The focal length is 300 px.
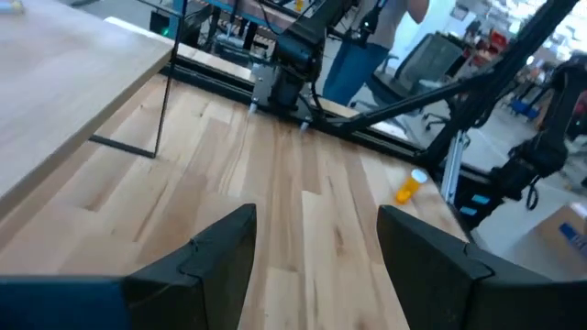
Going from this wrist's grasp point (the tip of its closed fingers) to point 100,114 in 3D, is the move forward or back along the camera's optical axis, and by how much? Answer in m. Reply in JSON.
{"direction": "forward", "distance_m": 0.075}

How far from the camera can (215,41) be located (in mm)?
2439

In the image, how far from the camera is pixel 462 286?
0.06 meters

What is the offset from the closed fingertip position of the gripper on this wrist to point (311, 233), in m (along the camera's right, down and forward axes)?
(0.010, 0.065, 0.271)

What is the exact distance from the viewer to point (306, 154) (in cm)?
52.5

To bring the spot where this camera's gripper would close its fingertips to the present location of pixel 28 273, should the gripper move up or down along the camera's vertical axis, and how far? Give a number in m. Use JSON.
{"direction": "down", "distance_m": 0.063}

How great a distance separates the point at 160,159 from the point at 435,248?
0.37 meters

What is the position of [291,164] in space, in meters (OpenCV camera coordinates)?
(-0.007, -0.005, 0.480)

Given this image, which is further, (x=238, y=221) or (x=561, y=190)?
(x=561, y=190)

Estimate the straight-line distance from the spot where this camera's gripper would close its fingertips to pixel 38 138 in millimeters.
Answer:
151

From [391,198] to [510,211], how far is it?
2.87 meters

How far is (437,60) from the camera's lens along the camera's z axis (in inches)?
118.20

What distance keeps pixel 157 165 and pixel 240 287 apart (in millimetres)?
324

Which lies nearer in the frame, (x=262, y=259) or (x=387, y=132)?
(x=262, y=259)

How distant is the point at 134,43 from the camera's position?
270 mm

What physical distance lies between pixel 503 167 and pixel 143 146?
31.45 inches

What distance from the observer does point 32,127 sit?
0.503ft

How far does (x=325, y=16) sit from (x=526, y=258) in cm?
253.6

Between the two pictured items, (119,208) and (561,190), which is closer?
(119,208)

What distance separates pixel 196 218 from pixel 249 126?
23.2 centimetres

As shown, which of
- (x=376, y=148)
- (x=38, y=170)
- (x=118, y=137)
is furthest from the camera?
(x=376, y=148)

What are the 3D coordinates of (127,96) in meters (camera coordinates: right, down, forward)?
(-0.125, -0.053, 0.220)

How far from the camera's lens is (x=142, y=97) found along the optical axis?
1.520ft

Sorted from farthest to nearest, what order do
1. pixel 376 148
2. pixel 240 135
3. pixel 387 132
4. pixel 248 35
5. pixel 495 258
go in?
pixel 248 35 > pixel 387 132 > pixel 376 148 > pixel 240 135 > pixel 495 258

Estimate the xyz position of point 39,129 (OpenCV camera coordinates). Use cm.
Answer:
(-13.4, -2.0, 15.4)

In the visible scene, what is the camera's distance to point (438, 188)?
2.054 ft

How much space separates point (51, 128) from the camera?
15.8cm
